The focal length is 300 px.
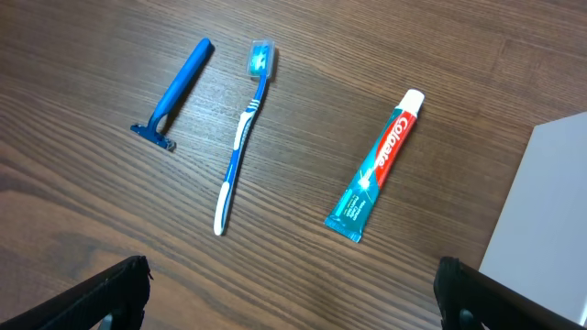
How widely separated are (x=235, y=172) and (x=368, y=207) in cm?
12.4

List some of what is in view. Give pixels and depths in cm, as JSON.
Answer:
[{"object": "blue-and-white toothbrush", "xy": [242, 137], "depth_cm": 27.8}, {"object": "Colgate toothpaste tube", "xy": [378, 165], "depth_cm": 25.9}, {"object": "blue razor", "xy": [176, 90], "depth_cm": 27.6}]

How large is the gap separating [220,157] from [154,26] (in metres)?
0.153

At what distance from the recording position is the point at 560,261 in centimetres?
18.6

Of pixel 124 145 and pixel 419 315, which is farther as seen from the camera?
pixel 124 145

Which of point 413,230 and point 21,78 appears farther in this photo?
point 21,78

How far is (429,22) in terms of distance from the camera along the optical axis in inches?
11.35

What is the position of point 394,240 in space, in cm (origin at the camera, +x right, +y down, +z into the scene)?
(9.2, 6.8, 27.0)

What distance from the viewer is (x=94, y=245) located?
28.2 cm

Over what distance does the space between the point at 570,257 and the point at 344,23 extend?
256mm

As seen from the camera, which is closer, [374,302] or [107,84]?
[374,302]

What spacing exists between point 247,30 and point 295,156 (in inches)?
5.33

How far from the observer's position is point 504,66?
0.281m

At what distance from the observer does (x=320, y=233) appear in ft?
0.897

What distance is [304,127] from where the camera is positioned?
28.3cm

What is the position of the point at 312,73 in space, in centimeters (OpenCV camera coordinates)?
(1.8, -8.9, 28.8)

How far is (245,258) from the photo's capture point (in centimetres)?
27.4

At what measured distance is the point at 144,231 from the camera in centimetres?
28.1
